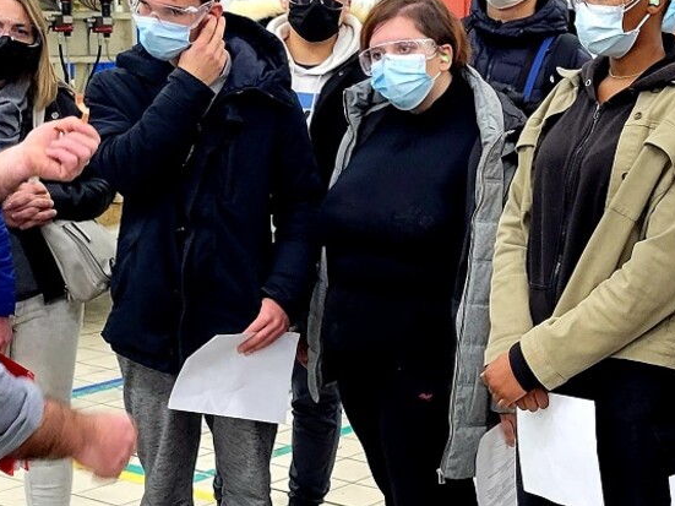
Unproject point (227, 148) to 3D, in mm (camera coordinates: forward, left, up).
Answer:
(3365, 257, 243)

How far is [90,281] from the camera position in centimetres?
365

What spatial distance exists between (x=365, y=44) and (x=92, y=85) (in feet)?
2.38

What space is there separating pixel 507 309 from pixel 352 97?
0.74 meters

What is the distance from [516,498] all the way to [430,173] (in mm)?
724

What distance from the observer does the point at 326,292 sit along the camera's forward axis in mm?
3314

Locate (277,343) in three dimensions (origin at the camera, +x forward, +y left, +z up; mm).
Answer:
(3411, 142, -216)

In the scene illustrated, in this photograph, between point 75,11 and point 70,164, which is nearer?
point 70,164

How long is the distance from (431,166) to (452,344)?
1.27 ft

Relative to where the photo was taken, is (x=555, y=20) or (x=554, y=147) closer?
(x=554, y=147)

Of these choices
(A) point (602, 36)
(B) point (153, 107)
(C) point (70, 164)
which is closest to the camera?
(C) point (70, 164)

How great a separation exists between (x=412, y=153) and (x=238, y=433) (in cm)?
82

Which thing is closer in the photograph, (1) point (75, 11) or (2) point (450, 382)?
(2) point (450, 382)

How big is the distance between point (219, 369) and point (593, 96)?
1105mm

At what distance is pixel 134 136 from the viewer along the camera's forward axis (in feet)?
10.7

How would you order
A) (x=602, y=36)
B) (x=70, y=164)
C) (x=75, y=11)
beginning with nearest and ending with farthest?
(x=70, y=164) < (x=602, y=36) < (x=75, y=11)

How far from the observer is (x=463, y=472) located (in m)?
2.96

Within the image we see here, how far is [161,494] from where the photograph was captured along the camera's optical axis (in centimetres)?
343

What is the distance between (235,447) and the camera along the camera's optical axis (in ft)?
11.2

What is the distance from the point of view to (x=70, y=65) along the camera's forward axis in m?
11.4

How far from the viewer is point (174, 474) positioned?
3.43 m

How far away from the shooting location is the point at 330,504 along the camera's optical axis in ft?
15.7

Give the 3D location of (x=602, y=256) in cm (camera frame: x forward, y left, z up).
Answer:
(261, -49, -1)
